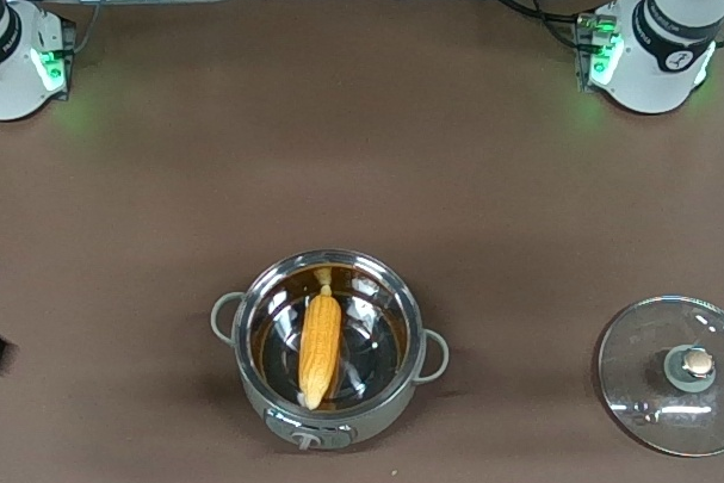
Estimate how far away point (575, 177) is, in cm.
122.4
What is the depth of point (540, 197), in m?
1.214
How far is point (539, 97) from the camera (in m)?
1.278
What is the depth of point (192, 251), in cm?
118.5
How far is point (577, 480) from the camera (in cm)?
106.0
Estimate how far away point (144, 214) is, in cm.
121.2
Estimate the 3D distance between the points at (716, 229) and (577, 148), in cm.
24.1
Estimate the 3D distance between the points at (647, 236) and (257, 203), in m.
0.593
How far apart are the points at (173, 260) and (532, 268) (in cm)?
53.8
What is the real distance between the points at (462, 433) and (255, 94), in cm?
64.2
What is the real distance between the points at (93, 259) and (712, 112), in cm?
99.7
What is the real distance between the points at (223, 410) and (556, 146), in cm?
66.9
